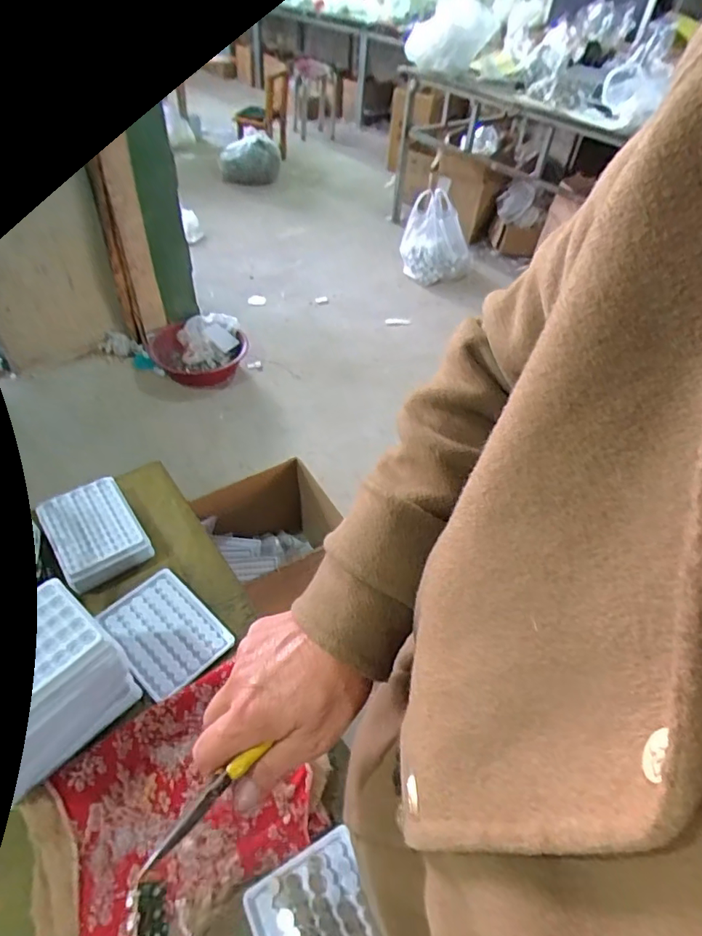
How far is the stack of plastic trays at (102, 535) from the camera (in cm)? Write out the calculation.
Edges: (70, 490), (114, 579)
True span ≈ 11.9 cm
Span in the image = sqrt((114 - 70)^2 + (579 - 490)^2) = 99 px
Focal length ≈ 520 px
Depth = focal length * true span / span in the image = 520 * 11.9 / 99 = 62.5 cm
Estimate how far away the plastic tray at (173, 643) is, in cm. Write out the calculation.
Edges: (133, 589), (198, 677)
True span ≈ 11.9 cm
Span in the image = sqrt((198 - 133)^2 + (677 - 589)^2) = 109 px
Depth = focal length * true span / span in the image = 520 * 11.9 / 109 = 56.8 cm
